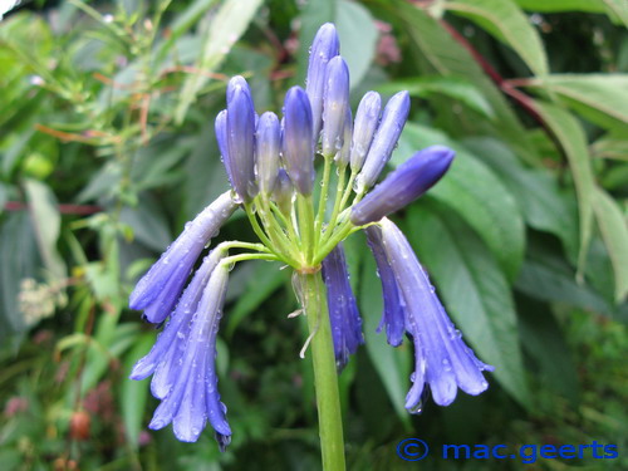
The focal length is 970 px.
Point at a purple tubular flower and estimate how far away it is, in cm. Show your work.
Position in the image: (431, 329)
Edge pixels: (386, 219), (454, 397)
Apparent size = √((454 - 386)² + (397 - 219)²) = 191 px
Actual size ≈ 4.3 cm
Depth = focal length × actual size / apparent size = 970 × 4.3 / 191 = 21.8 cm
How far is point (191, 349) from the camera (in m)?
0.224
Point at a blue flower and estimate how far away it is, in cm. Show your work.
Position in the image: (191, 359)
Edge pixels: (181, 440), (214, 251)
Apparent size = √((214 - 181)² + (440 - 251)²) = 192 px
Actual size ≈ 4.4 cm
Depth = focal length × actual size / apparent size = 970 × 4.4 / 192 = 22.2 cm
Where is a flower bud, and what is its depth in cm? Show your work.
Position in the image: (241, 138)
Edge pixels: (238, 77), (245, 200)
Apparent size = √((245 - 238)² + (200 - 77)²) = 123 px
Actual size ≈ 2.7 cm
Depth = focal length × actual size / apparent size = 970 × 2.7 / 123 = 21.3 cm
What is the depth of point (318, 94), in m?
0.230
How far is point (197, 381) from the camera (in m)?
0.223
